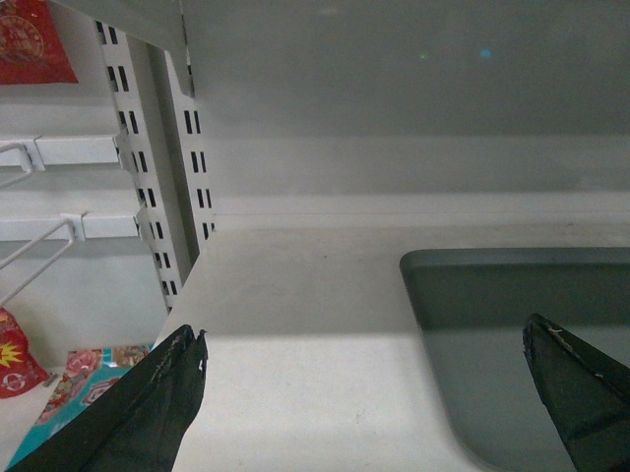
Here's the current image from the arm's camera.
<question>In this image, is the spot at pixel column 211, row 284 over 310mm away from the camera?</question>
<answer>Yes.</answer>
<question>Tell me if the spot at pixel column 212, row 116 is nearer to the camera than 1000mm.</question>
<answer>Yes.</answer>
<question>Which object, the spot at pixel column 447, row 282 or the spot at pixel column 422, row 440, has more distance to the camera?</question>
<answer>The spot at pixel column 447, row 282.</answer>
<question>How far does the camera sit from the spot at pixel column 17, row 129?</question>
<answer>449mm.</answer>
<question>From the camera, how far is the spot at pixel column 219, row 297?</question>
<answer>403mm.</answer>
